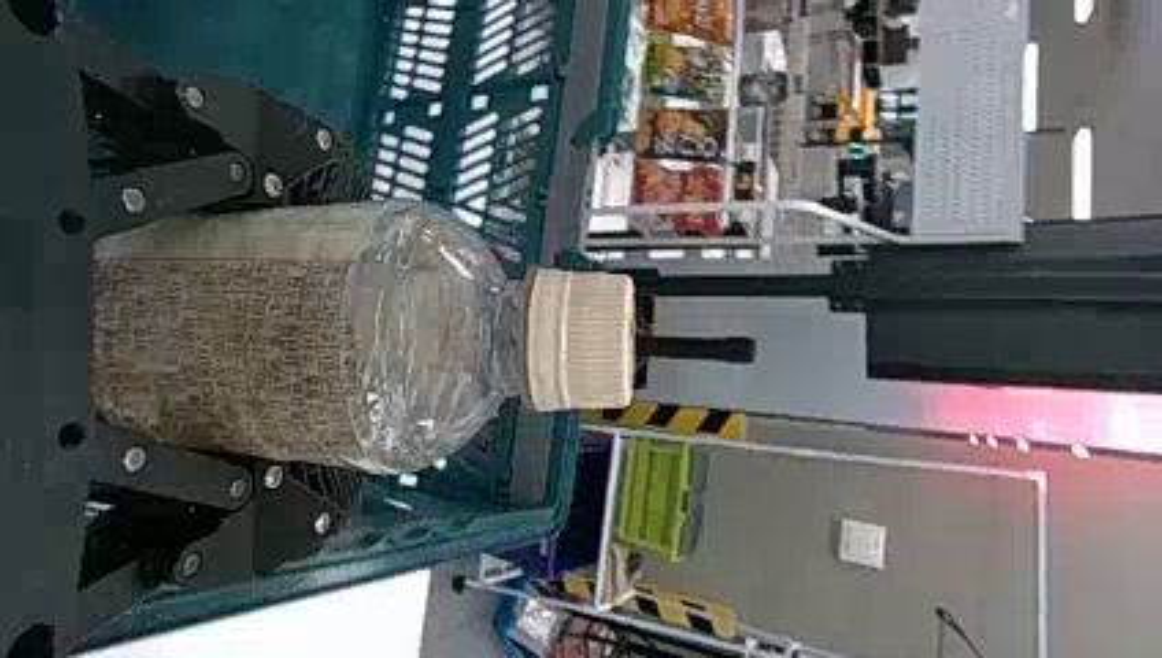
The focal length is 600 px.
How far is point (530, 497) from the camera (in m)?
0.376
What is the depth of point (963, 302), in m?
1.152
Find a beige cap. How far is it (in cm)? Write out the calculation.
Location: (582, 327)
Edges: (581, 275), (581, 407)
Size in the image = 407 - 275 = 132 px
True size: about 3.1 cm
Distance = focal length * true size / size in the image = 600 * 3.1 / 132 = 14.1 cm
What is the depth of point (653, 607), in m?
2.019
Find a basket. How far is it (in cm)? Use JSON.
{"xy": [442, 75], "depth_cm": 48.5}
